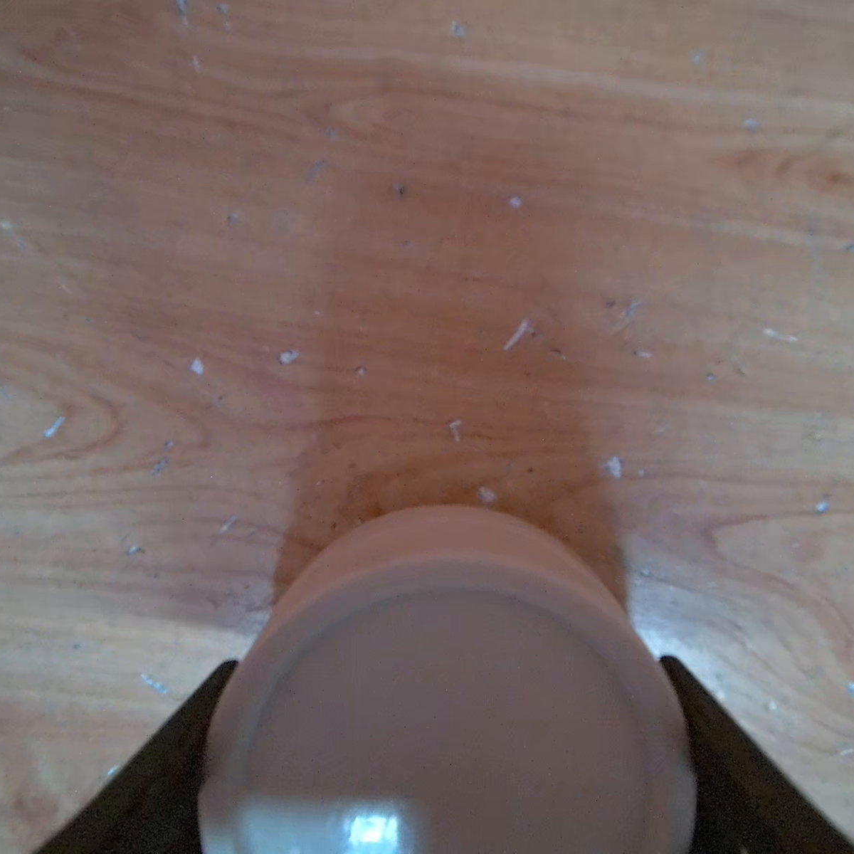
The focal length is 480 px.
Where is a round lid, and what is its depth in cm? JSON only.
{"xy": [454, 709], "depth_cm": 6.8}
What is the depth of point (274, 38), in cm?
8.8
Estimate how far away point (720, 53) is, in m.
0.087
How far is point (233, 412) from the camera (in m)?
0.099
